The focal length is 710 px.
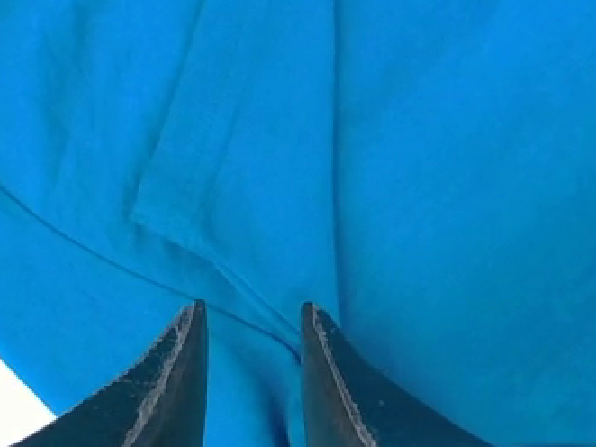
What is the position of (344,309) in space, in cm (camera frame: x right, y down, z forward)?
(1.4, 2.6, 21.3)

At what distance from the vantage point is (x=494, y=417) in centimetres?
21.2

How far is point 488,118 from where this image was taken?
22.1 cm

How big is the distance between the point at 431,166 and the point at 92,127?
105mm

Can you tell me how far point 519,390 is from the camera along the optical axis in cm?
21.3

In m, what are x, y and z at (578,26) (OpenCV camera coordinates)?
(0.088, -0.062, 0.225)

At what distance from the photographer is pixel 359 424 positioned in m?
0.087

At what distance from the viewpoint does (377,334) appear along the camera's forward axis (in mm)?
213

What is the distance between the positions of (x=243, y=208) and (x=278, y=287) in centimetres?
2.6

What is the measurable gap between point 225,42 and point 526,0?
0.313ft

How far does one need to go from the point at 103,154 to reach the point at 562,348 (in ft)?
0.495

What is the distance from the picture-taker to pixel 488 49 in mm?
223

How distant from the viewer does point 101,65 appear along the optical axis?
0.216 metres

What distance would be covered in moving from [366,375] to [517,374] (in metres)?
0.123

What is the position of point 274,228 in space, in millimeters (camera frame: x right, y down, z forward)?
(-7, 1, 214)

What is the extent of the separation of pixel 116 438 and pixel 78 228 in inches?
5.44

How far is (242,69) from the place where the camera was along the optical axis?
218 millimetres

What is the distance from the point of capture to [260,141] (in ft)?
0.710
